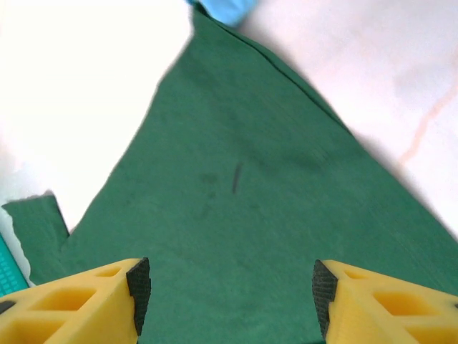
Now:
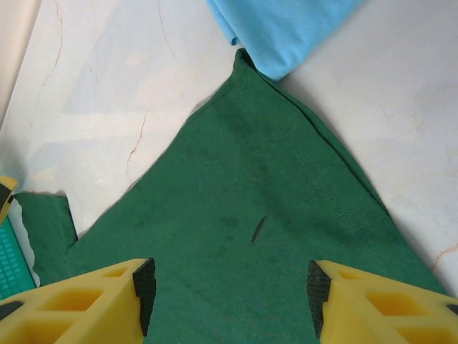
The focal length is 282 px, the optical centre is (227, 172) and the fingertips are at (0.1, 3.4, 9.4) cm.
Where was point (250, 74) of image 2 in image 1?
[209, 26]
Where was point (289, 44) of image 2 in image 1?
out of view
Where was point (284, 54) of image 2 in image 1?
out of view
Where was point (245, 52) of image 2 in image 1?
[200, 4]
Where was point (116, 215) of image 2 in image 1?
[104, 200]
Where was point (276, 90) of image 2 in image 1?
[235, 36]
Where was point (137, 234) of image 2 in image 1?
[125, 214]
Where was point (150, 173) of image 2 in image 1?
[131, 148]
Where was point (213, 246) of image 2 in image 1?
[197, 208]
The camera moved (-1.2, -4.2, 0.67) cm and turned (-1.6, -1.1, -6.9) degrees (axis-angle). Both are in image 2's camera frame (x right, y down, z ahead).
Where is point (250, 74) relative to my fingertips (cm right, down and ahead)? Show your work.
In image 1: (209, 26)
Lens distortion: small
With the camera's turn undone = (209, 26) rotated by (1.6, 1.1, 6.9) degrees = (233, 15)
Disparity in y = 15 − 74 = -59 px
Pixels from centre = 15 − 172 = -157 px
Depth = (focal length × move down − pixels from centre × move ahead) ÷ disparity = (282 × (-4.2) − (-157) × 0.67) ÷ (-59) = (-1184.4 − (-105.19)) ÷ (-59) = -1079.21 ÷ (-59) = 18.3 cm
Right of the camera = (x − centre x) × depth ÷ focal length = (250 − 227) × 18.3 ÷ 282 = 1.5 cm
Down from the camera = (y − centre y) × depth ÷ focal length = (74 − 172) × 18.3 ÷ 282 = -6.4 cm
Offset = (right, down, depth) − fingertips = (1.5, -6.4, 18.3) − (0.1, 3.4, 9.4) = (1.4, -9.8, 8.9) cm
Between the fingers? no
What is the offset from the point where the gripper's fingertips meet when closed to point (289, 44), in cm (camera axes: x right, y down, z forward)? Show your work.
In image 1: out of view, so can't triangulate
Estimated depth ≈ 16.0 cm
Right of the camera = (x − centre x) × depth ÷ focal length = (289 − 227) × 16.0 ÷ 282 = 3.5 cm
Down from the camera = (y − centre y) × depth ÷ focal length = (44 − 172) × 16.0 ÷ 282 = -7.3 cm
Offset = (right, down, depth) − fingertips = (3.5, -7.3, 16.0) − (0.1, 3.4, 9.4) = (3.4, -10.7, 6.6) cm
Between the fingers? no
